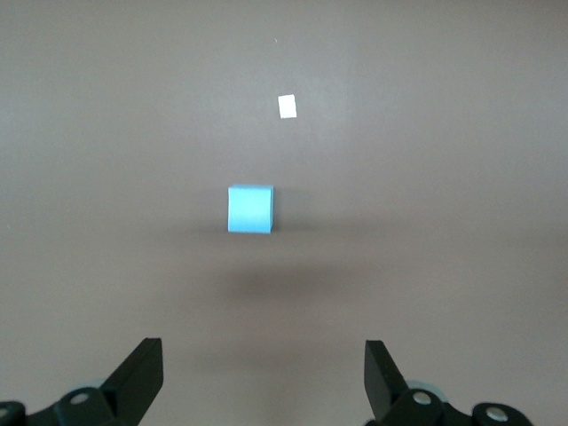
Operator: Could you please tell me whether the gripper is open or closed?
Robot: The gripper is open, with its two fingers spread apart.
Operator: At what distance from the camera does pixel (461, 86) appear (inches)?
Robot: About 19.3 inches from the camera.
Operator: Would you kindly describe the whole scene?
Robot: A light blue block sits on a plain greyish surface, with a small white square patch beyond it. Two dark gripper fingers reach in from the bottom corners of the view. The rest of the surface is mostly bare, with some soft shadows and reflections.
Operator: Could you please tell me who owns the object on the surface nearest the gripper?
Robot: I can't tell who owns it from the photo.
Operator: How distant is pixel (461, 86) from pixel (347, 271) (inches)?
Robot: 12.5 inches
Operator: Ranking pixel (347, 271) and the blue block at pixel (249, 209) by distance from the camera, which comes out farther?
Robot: Pixel (347, 271), I'd say.
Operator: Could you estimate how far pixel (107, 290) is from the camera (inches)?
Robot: 21.7 inches or so.
